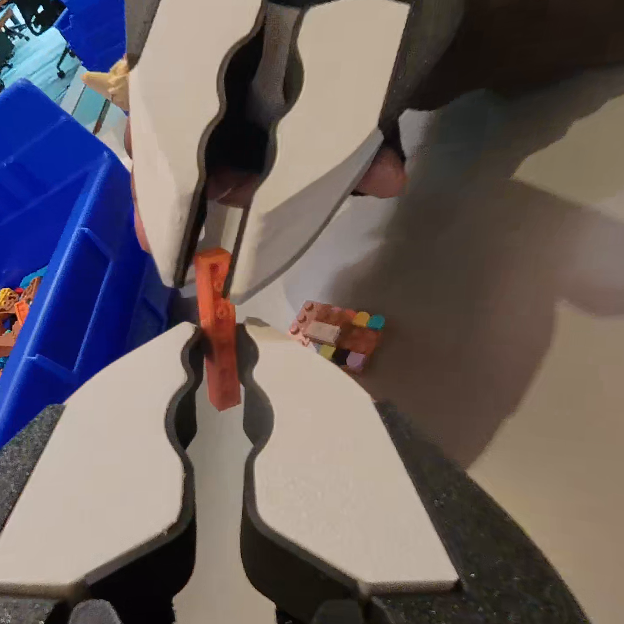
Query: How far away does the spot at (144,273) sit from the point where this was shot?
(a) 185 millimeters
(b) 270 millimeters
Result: (b) 270 millimeters
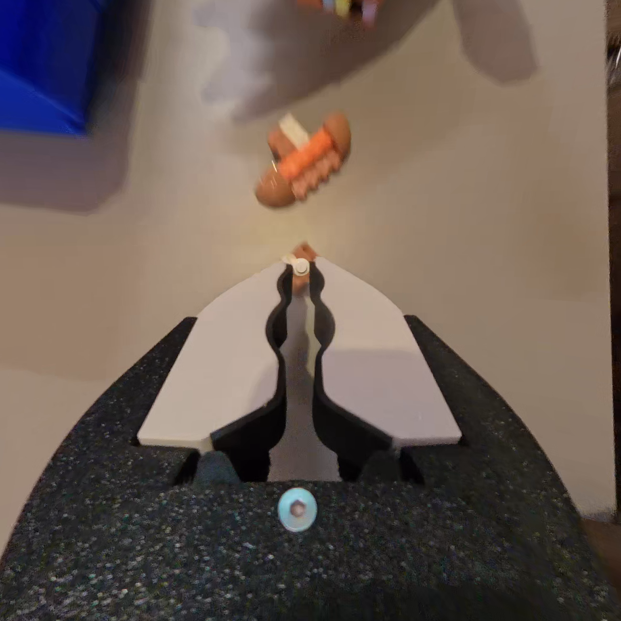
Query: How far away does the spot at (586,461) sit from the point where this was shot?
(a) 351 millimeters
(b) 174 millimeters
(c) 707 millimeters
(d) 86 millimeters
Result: (b) 174 millimeters
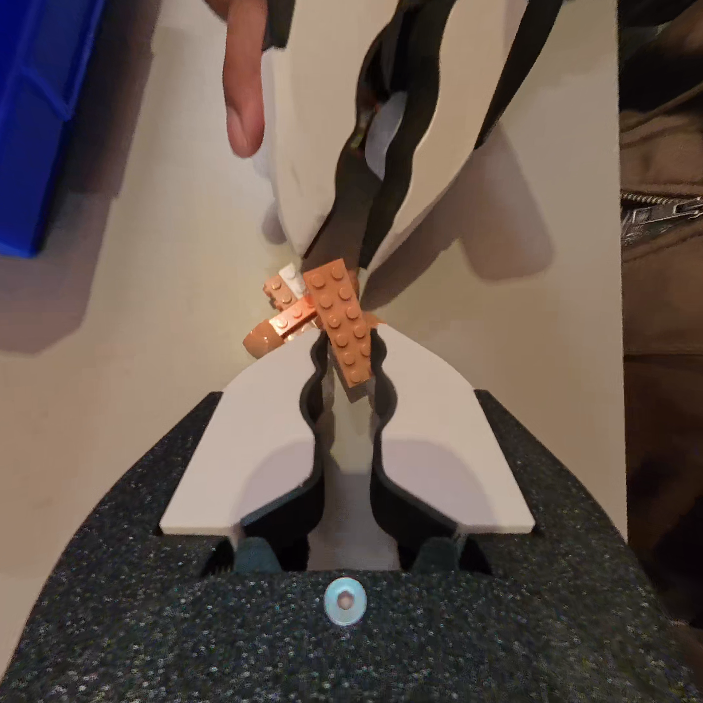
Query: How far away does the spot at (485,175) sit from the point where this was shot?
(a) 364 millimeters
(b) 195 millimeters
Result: (b) 195 millimeters
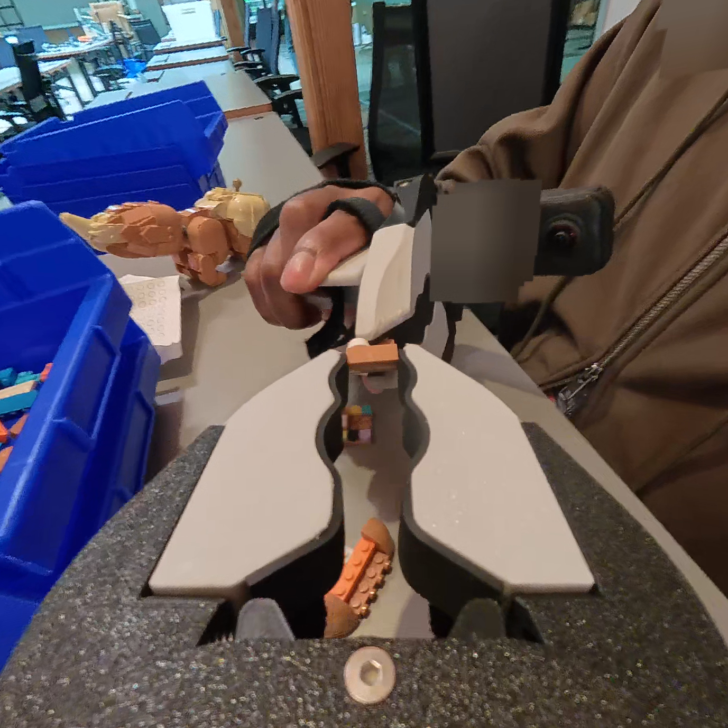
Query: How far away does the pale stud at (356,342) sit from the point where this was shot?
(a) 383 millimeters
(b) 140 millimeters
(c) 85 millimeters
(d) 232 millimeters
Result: (b) 140 millimeters
